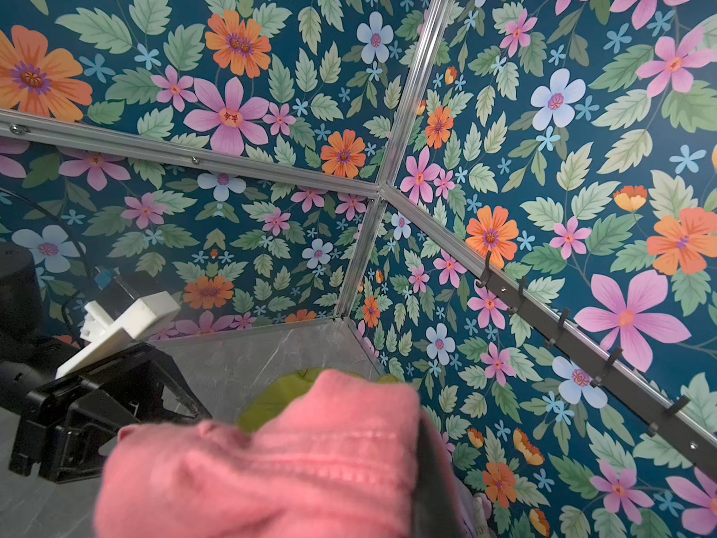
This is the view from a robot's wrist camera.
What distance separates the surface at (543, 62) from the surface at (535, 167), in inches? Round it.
approx. 6 inches
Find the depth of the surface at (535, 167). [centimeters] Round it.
approx. 50 centimeters
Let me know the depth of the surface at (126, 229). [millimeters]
approx. 654 millimeters
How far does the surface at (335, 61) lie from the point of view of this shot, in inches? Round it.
approx. 25 inches
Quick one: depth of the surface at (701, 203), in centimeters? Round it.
approx. 33 centimeters
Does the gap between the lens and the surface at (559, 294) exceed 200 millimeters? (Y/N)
Y
